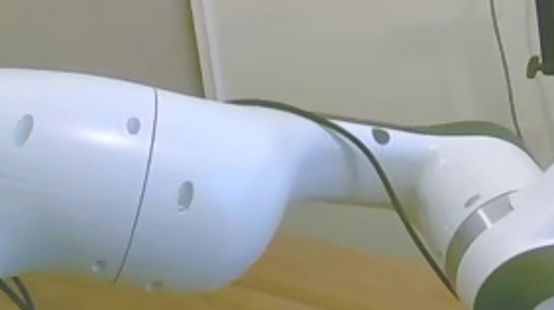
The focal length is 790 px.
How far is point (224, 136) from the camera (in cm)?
40.0
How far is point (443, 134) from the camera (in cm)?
56.5
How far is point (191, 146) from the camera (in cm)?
38.7
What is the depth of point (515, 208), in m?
0.48
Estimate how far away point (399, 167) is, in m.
0.54
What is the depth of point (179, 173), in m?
0.38
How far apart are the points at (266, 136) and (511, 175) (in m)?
0.18
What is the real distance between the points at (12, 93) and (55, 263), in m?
0.09
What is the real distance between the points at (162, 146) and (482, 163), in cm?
24.7
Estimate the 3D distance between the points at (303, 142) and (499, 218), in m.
0.13
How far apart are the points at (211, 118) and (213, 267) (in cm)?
7.6
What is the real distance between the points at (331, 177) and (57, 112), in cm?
21.2
